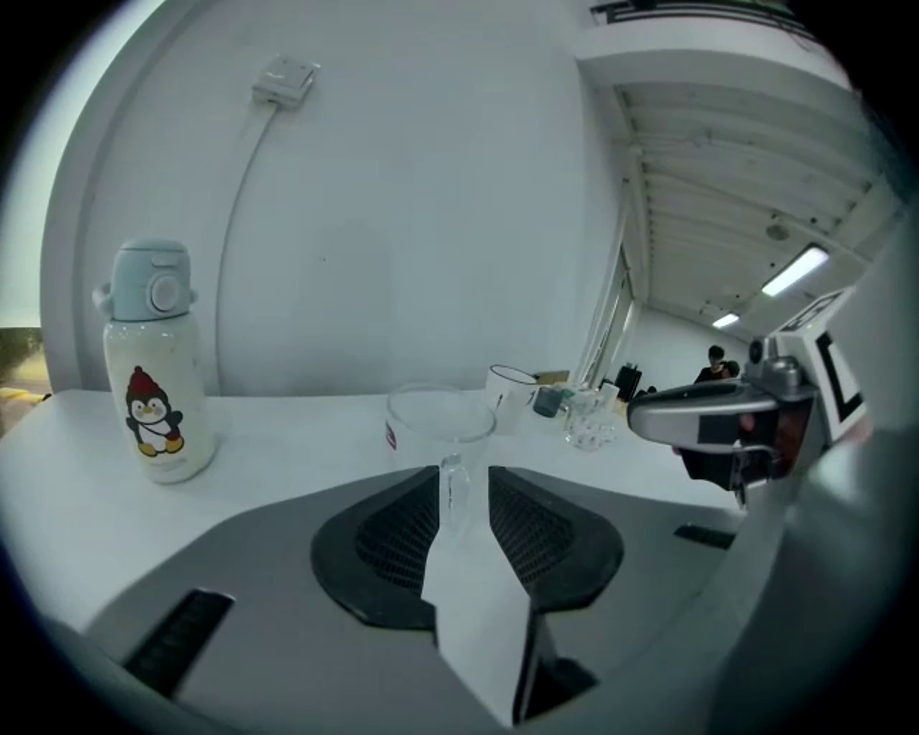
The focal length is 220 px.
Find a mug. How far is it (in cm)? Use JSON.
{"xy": [511, 389], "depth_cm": 29.6}
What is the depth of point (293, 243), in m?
0.278
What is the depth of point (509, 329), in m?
0.757
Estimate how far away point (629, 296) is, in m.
3.553
